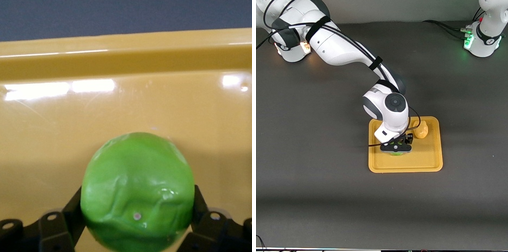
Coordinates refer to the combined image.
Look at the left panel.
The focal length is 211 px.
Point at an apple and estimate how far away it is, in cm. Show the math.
Pixel: (137, 190)
Opposite edges: (81, 192), (194, 192)
Size in the image = 194 - 81 = 113 px
Physical size: about 6.8 cm
Distance from the camera = focal length * physical size / size in the image = 211 * 6.8 / 113 = 12.7 cm
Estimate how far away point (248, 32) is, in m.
0.157
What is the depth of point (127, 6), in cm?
18.9
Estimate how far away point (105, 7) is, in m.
0.189
